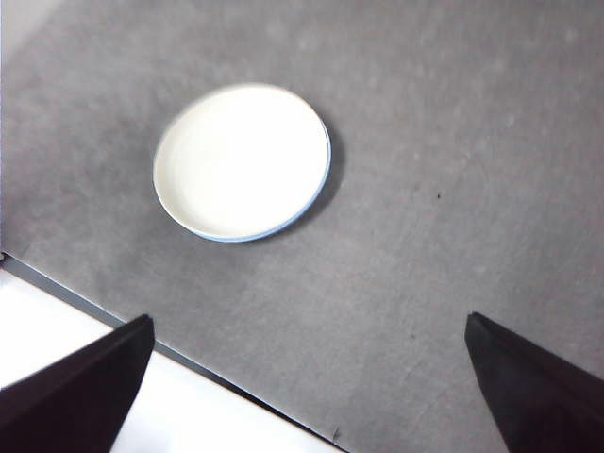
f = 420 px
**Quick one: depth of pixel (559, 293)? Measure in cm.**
37.6 cm

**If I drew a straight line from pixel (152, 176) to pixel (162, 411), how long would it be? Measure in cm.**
28.5 cm

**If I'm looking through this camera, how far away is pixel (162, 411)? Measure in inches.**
16.0 in

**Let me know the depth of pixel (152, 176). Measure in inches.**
21.5 in

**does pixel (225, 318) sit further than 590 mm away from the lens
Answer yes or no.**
no

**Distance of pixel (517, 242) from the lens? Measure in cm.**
40.4 cm

